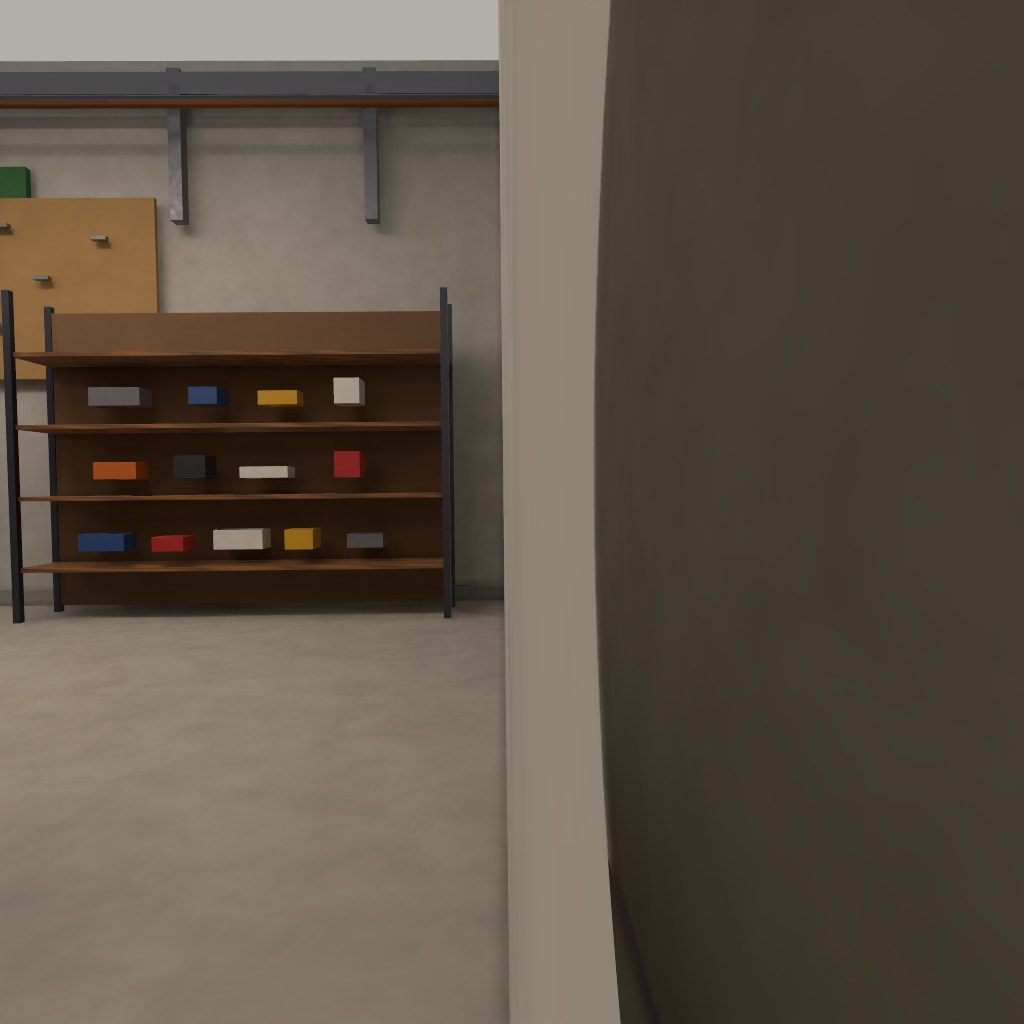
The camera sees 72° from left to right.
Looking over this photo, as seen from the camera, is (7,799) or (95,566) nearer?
(7,799)

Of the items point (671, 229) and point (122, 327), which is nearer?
point (671, 229)

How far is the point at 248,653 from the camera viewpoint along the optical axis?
156.00 inches

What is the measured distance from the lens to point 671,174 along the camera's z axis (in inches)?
40.87

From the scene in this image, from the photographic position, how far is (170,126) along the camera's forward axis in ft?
17.778

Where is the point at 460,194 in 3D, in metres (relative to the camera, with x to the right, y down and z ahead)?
(-0.411, -2.534, 5.633)

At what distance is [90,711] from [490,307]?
400.6 cm

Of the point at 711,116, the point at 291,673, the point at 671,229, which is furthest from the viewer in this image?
the point at 291,673

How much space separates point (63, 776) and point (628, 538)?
2.059 meters

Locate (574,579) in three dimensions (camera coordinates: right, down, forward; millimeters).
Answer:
(2, 2, 26)

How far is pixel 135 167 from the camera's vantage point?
559.3cm

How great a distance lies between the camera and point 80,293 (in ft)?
18.129

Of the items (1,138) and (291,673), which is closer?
(291,673)

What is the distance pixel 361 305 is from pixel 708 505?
526.6cm

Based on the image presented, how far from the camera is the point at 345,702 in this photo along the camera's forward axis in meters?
3.044

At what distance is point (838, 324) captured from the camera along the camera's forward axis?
52.9 cm

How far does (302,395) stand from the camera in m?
5.158

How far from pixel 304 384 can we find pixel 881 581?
17.356 ft

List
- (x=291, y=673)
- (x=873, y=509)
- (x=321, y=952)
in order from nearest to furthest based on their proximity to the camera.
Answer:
(x=873, y=509) < (x=321, y=952) < (x=291, y=673)

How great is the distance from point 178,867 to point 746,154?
1.915m

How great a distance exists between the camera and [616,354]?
155.1 cm

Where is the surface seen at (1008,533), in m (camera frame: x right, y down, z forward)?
(0.248, 0.011, 0.353)

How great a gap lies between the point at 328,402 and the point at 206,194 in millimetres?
2003
